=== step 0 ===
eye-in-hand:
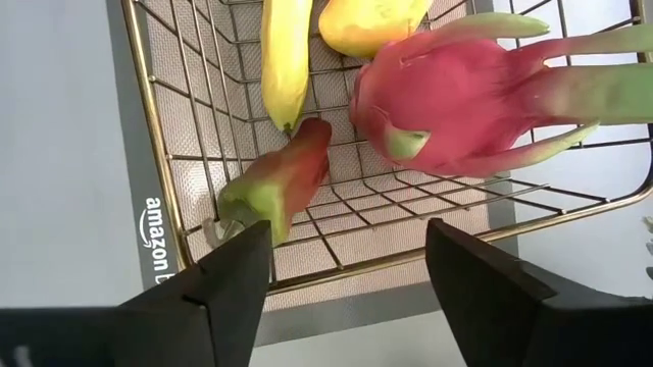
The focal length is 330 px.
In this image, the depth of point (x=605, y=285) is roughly 295 mm.
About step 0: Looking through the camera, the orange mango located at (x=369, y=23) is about 214 mm away.
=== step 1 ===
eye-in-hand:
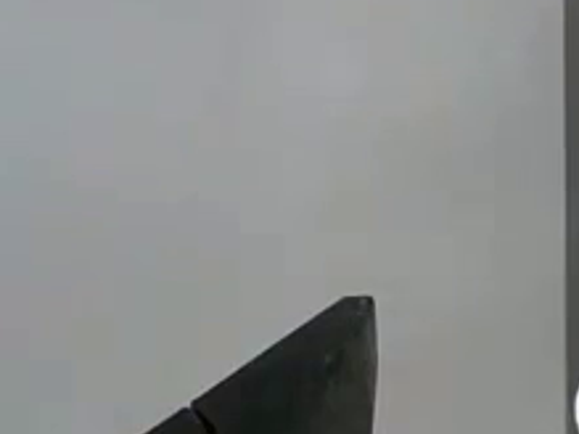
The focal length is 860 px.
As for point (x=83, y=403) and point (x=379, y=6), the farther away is point (x=379, y=6).
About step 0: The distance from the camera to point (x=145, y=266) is 231 mm.
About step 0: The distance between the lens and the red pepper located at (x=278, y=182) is 144 mm.
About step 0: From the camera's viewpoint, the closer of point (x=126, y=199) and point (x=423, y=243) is point (x=126, y=199).
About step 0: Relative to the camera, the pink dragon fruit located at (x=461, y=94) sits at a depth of 155 mm.
